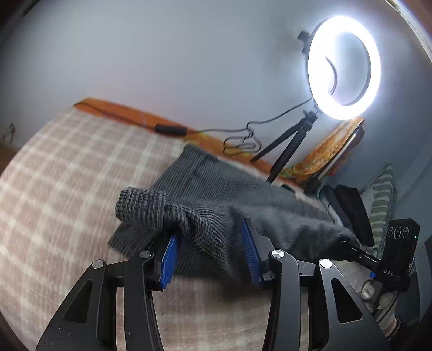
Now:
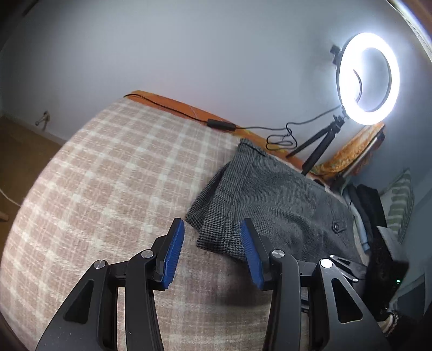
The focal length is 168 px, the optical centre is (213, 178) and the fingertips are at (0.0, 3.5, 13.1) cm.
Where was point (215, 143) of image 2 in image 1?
[158, 151]
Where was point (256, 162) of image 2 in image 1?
[201, 169]
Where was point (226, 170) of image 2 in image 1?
[159, 181]
